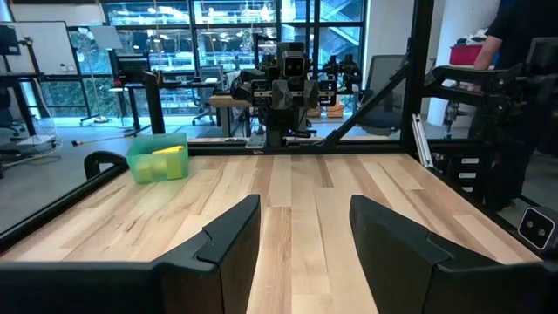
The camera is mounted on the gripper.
To fit around the green bin, the fingers should spread 11.4 centimetres.
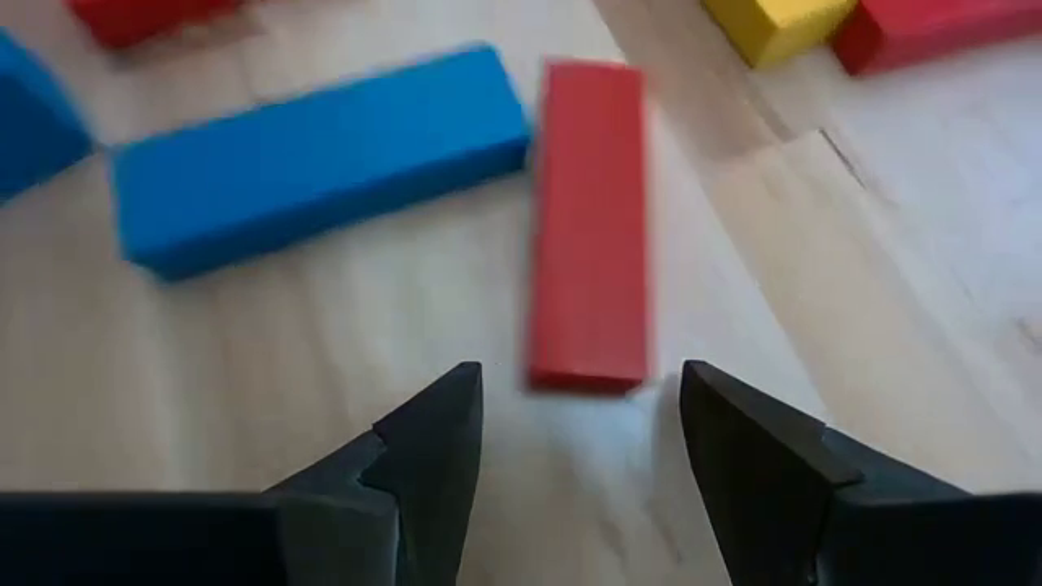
To fit around the blue block @ (318, 155), the fingers should spread 3.1 centimetres.
